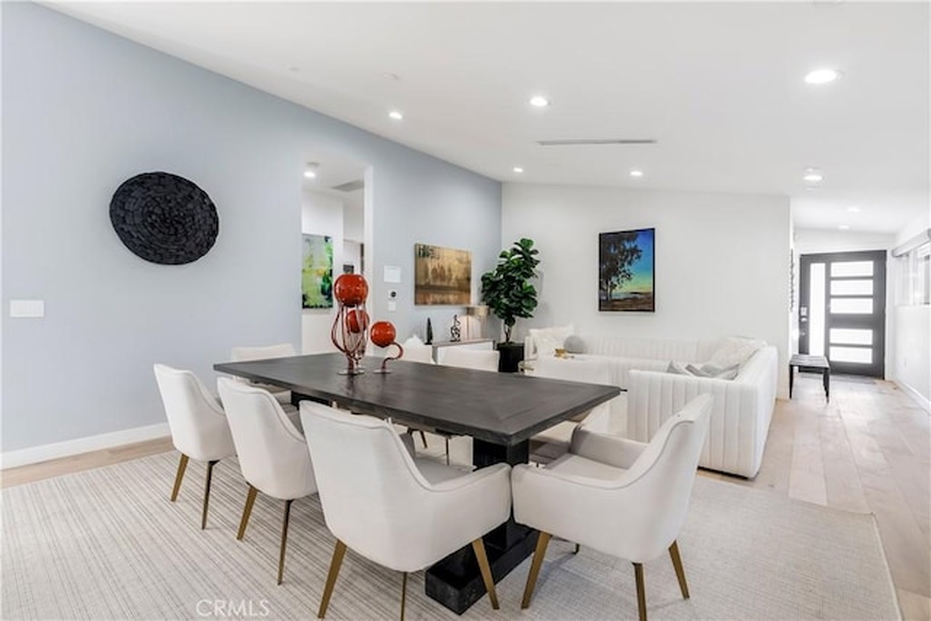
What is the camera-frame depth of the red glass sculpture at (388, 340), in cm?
280.1
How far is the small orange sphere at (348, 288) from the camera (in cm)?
279.1
